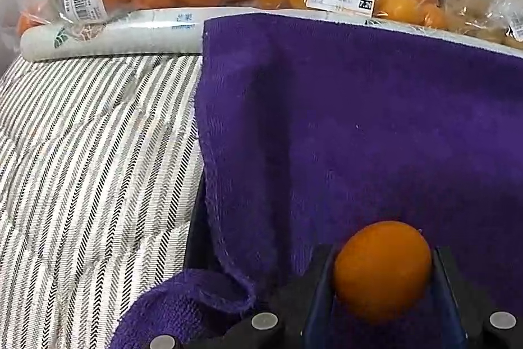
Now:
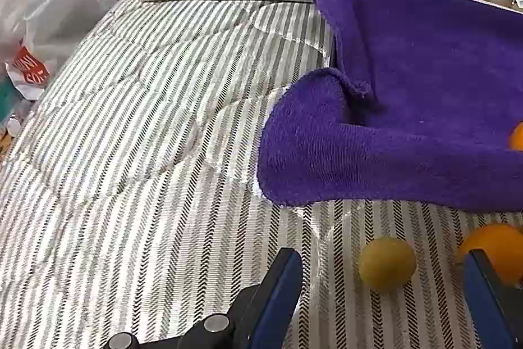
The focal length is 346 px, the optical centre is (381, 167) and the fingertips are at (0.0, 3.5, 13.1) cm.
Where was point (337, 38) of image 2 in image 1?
[209, 179]
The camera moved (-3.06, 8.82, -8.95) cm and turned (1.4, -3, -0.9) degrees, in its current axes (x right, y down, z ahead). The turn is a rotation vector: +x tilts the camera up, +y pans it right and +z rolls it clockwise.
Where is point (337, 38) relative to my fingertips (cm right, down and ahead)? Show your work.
Same point in image 1: (209, 179)
Lens distortion: large, but it has little effect on this depth
Without the rotation = (209, 179) rotated by (-1.4, 3, 0.9) degrees = (231, 185)
Shift in y = 185 − 38 = 147 px
Pixels from centre = 185 − 167 = 18 px
Depth = (focal length × move down − pixels from centre × move ahead) ÷ shift = (346 × 8.82 − 18 × (-8.95)) ÷ 147 = (3051.72 − (-161.1)) ÷ 147 = 3212.82 ÷ 147 = 21.9 cm
Right of the camera ≈ -2.9 cm
Down from the camera ≈ -8.6 cm
Offset = (right, down, depth) − fingertips = (-2.9, -8.6, 21.9) − (0.0, 3.5, 13.1) = (-2.9, -12.1, 8.8) cm
Would closing now pinch that exact spot? no
